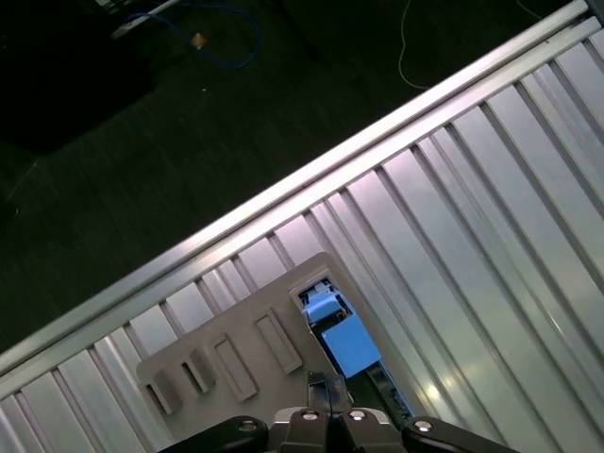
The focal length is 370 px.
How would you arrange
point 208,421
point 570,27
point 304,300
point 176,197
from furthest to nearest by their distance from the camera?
point 176,197 > point 570,27 > point 208,421 > point 304,300

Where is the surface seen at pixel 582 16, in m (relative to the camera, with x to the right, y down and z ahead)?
(0.272, -0.208, 0.359)

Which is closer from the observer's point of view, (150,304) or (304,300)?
(304,300)

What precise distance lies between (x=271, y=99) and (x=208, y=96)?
201 millimetres

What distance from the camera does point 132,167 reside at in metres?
1.168

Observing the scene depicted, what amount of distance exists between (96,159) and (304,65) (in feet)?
2.372

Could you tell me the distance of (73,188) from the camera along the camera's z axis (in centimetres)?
116.6

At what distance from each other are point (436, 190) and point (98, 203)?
3.664ft

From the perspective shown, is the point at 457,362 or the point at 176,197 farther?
the point at 176,197

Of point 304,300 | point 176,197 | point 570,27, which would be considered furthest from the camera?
point 176,197

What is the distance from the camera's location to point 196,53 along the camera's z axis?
1189mm

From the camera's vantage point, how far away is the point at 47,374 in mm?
343

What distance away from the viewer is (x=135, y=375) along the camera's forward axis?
1.122 feet

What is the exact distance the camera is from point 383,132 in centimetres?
35.2

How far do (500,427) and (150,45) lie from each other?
1.330 m

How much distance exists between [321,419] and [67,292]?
128.5cm

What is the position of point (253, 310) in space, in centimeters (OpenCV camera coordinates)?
(-4.4, 7.1, 33.7)

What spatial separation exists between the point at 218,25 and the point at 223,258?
1108 mm

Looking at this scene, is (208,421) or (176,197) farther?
(176,197)

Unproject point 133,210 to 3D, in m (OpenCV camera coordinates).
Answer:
(-0.527, -0.063, 1.160)

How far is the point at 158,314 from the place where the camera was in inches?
13.58

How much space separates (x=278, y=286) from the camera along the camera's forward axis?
0.340 metres

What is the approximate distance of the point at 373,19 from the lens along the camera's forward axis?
3.945 ft
